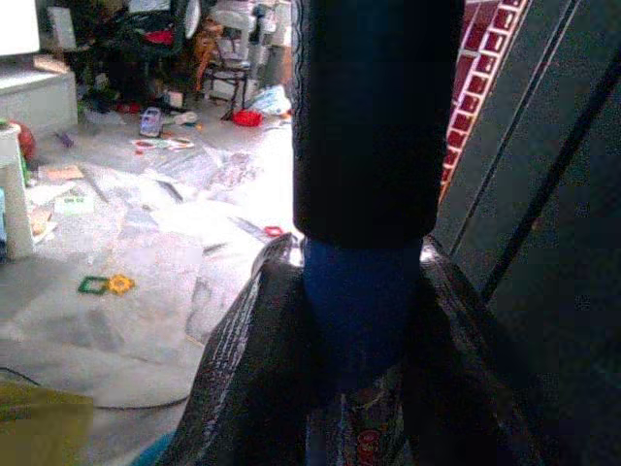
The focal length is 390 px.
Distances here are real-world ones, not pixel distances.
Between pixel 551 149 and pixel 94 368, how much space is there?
0.988 metres

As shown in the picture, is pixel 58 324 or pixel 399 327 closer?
pixel 399 327

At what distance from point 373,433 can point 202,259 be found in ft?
4.277

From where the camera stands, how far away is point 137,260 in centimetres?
125.2

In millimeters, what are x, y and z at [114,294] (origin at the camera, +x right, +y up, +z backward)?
(-556, -188, -1106)

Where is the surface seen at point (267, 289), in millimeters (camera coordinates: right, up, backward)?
(-8, -11, -67)

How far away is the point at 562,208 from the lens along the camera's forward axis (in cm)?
35.6

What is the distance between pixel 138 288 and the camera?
114.8 cm

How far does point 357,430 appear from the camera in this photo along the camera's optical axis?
0.255 feet

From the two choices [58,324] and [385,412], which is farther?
[58,324]

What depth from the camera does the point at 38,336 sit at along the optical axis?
94.5 cm

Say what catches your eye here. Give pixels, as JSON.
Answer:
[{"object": "black grip", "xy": [374, 116]}]

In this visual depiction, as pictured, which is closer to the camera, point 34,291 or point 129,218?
point 34,291

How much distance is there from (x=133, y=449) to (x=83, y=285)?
51.7 cm

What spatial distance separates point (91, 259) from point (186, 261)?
0.920 ft

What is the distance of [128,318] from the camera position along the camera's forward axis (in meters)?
1.044

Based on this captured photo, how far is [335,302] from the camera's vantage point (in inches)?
2.51

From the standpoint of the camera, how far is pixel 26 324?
3.160 feet
